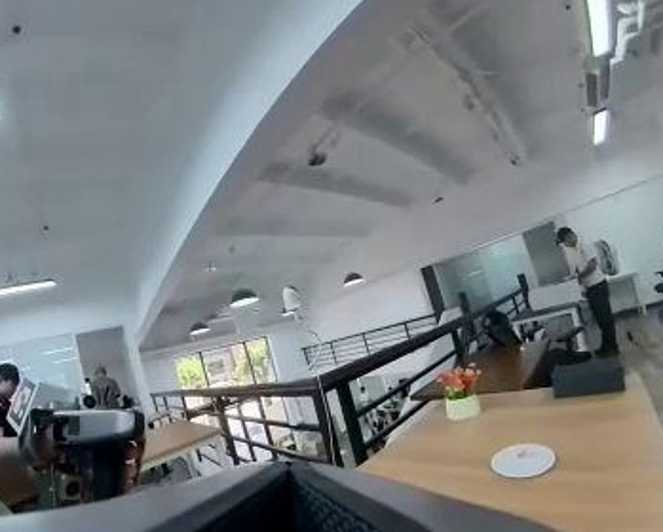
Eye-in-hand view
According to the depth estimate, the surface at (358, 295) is 832 centimeters from the camera.
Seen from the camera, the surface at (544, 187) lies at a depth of 540 centimeters.
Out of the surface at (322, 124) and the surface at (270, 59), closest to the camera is the surface at (270, 59).
